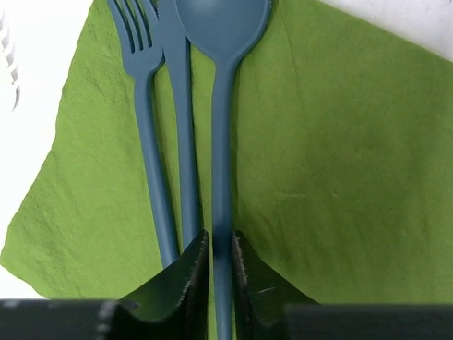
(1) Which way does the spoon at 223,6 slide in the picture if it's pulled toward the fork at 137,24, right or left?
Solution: left
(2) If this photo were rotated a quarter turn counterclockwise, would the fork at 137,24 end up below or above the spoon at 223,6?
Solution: below
